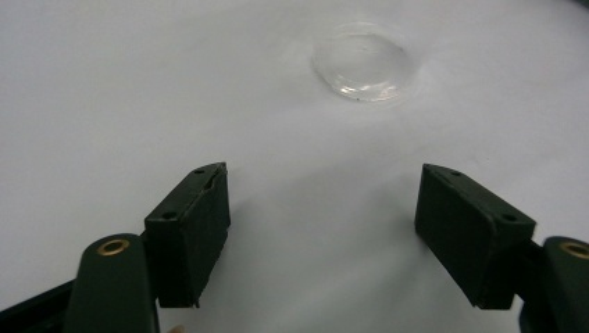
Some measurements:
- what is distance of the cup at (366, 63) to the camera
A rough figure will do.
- Somewhere near 15 cm.
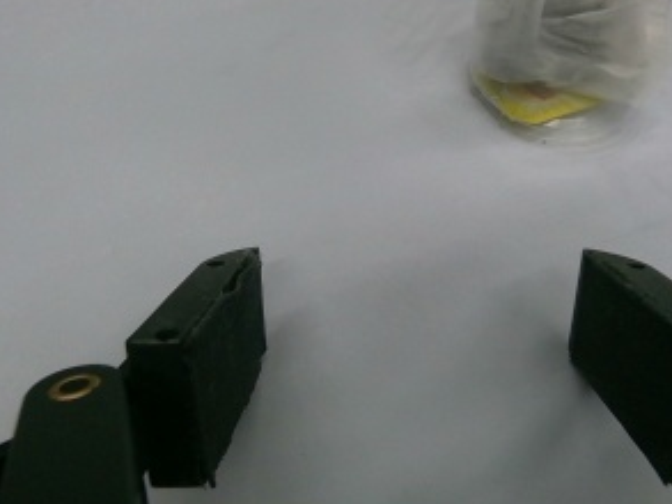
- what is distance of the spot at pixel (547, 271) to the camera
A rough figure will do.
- Somewhere near 11 cm.
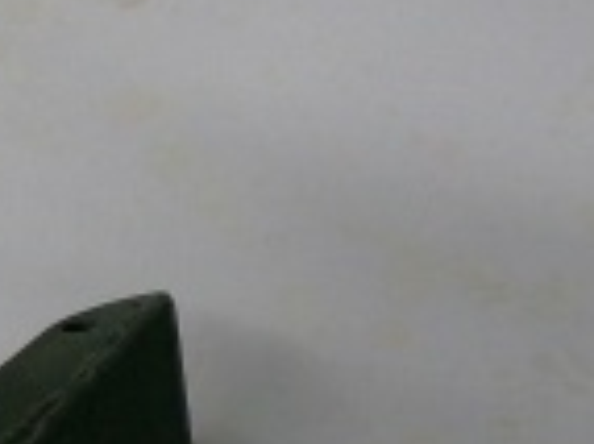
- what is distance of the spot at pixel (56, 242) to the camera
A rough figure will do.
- Somewhere near 12 cm.
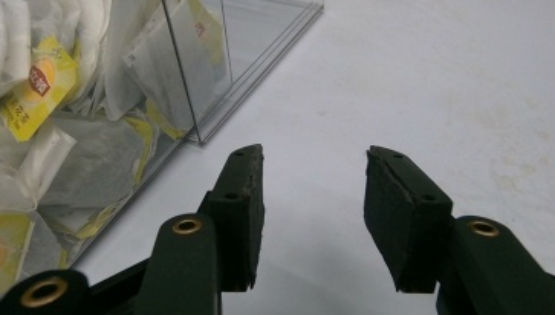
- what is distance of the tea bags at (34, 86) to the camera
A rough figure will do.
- Somewhere near 11 cm.
